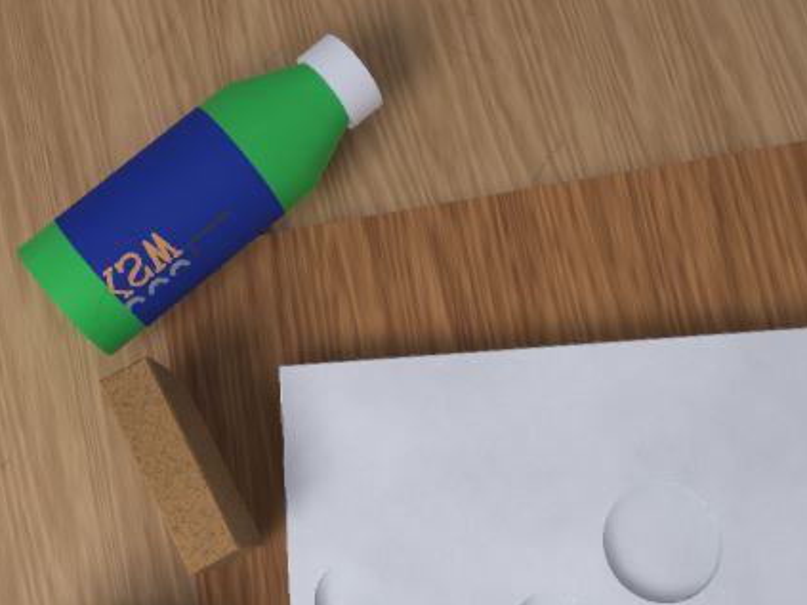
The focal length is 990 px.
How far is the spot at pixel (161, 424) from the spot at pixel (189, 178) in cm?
around 7.7cm
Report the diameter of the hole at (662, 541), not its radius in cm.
around 3.7cm
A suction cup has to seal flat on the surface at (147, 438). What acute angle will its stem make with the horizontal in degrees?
around 90°
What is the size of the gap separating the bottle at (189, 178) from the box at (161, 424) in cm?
around 1.3cm
